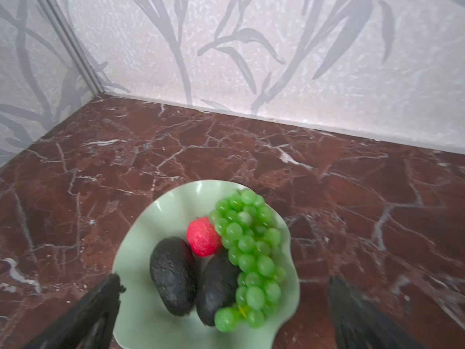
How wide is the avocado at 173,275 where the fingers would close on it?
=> 5.6 cm
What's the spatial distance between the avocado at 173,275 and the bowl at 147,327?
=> 5.7 cm
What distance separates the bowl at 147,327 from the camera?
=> 23.6 cm
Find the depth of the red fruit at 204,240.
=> 28.4 cm
